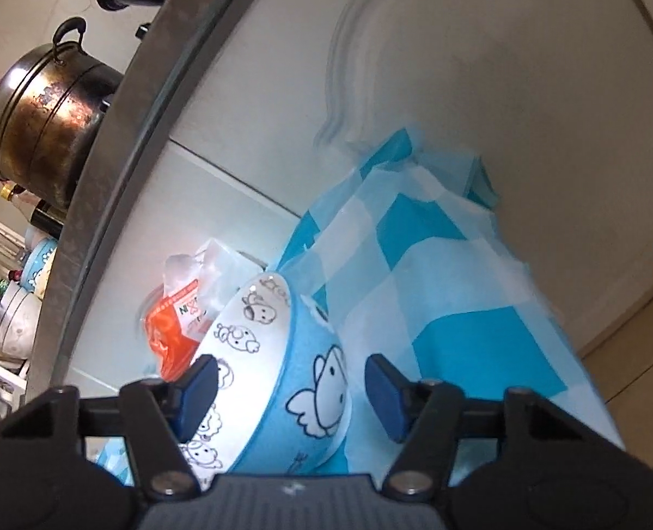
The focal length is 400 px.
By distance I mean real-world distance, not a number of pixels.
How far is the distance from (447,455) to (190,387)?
0.070 metres

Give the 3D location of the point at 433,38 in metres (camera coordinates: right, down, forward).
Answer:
(0.085, -0.171, 0.271)

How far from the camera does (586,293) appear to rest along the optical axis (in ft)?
1.474

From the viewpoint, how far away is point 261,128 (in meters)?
0.310

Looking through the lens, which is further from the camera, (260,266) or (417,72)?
(260,266)

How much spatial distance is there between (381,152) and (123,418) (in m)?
0.279

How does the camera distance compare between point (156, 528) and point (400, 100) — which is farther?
point (400, 100)

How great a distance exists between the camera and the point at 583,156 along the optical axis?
1.099 feet

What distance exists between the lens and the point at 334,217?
30.6cm

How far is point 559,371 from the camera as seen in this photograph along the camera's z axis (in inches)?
5.01

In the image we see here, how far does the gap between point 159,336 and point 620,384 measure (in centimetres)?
60.5

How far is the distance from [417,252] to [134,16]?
0.758 m

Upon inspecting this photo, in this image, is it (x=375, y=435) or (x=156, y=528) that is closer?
(x=156, y=528)

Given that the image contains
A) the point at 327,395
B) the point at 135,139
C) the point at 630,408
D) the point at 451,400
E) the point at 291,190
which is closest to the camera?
the point at 451,400

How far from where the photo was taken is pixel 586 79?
11.32 inches

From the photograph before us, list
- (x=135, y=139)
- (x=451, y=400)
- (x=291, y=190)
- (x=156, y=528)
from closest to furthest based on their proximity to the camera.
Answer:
(x=156, y=528)
(x=451, y=400)
(x=135, y=139)
(x=291, y=190)

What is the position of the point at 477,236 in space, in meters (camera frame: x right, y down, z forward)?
(0.081, -0.015, 0.210)

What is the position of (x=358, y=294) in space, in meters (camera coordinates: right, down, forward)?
(0.018, 0.016, 0.229)

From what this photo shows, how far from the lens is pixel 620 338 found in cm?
50.1

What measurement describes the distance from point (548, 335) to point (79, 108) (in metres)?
0.568

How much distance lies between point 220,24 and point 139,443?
0.911 ft

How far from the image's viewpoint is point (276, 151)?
0.323m

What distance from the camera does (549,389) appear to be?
0.399 feet
